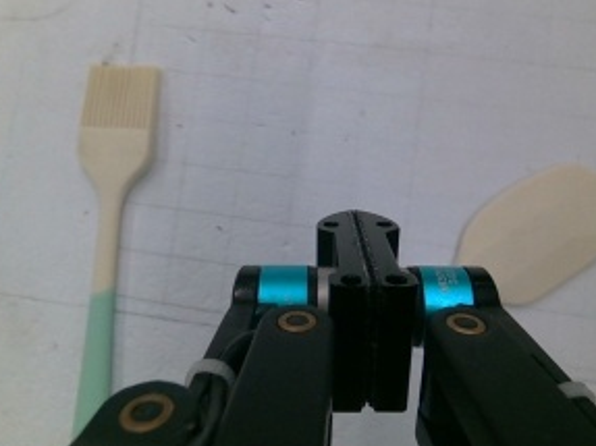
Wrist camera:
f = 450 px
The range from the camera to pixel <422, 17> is 18.6cm.
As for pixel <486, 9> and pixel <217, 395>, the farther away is pixel <486, 9>.
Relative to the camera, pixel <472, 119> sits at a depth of 18.1cm.
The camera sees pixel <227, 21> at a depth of 19.5cm.
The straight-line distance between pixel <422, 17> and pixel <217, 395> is 17.8cm.
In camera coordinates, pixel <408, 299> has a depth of 7.1cm.
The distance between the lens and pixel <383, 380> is 7.6cm.
